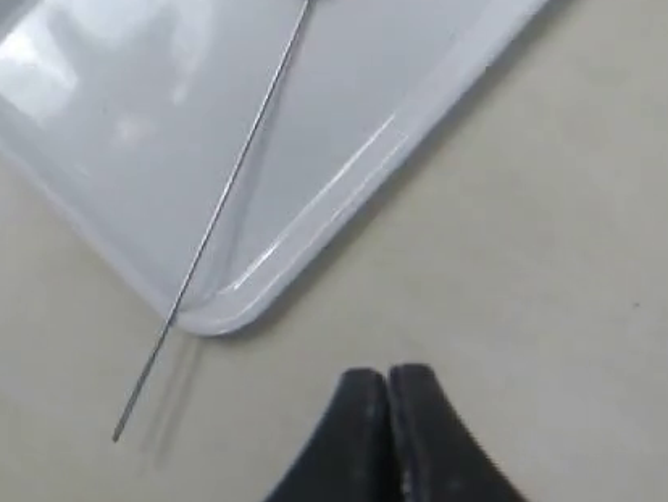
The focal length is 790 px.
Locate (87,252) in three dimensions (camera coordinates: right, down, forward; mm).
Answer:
(-112, 0, 371)

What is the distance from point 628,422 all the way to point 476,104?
0.153 meters

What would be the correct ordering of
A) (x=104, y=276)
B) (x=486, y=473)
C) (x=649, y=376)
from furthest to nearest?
(x=104, y=276) → (x=649, y=376) → (x=486, y=473)

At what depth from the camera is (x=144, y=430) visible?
363mm

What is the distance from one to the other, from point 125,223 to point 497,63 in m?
0.184

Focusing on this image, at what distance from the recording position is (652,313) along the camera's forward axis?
0.340m

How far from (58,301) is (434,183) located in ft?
0.585

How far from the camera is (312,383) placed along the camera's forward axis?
35.6 centimetres

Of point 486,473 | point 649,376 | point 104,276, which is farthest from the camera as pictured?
point 104,276

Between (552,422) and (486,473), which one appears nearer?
(486,473)

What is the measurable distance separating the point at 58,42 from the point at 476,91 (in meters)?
0.196

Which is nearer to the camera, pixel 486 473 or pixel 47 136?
pixel 486 473

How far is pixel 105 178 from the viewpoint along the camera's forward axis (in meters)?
0.371

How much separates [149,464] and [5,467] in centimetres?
6.4

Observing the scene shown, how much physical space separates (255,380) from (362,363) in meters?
0.048

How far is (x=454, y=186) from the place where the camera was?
1.160ft

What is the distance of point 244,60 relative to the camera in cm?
36.7

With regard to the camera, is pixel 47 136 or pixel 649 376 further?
pixel 47 136

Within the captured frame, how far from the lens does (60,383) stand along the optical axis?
368 millimetres

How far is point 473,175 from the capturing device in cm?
35.3

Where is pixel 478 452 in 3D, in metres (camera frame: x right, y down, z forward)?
(0.016, 0.023, 0.090)

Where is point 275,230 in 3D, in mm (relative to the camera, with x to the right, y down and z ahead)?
(-26, -10, 360)

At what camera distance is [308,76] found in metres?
0.363
